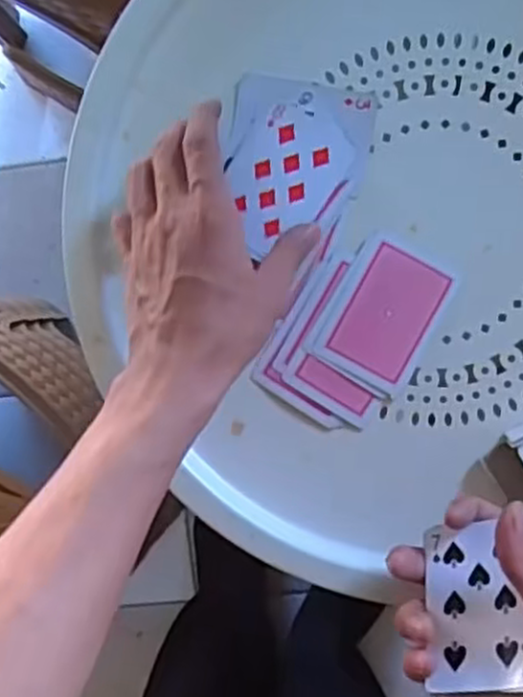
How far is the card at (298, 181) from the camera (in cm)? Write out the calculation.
Edge pixels: (266, 109), (266, 254)
Real span ≈ 8.9 cm
Apparent span = 254 - 109 = 145 px
Focal length ≈ 760 px
Distance = focal length * real span / apparent span = 760 * 8.9 / 145 = 46.6 cm
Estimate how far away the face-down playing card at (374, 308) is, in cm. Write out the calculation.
Edge pixels: (417, 254), (354, 376)
Real span ≈ 8.5 cm
Apparent span = sqrt((417 - 354)^2 + (376 - 254)^2) = 137 px
Distance = focal length * real span / apparent span = 760 * 8.5 / 137 = 47.2 cm
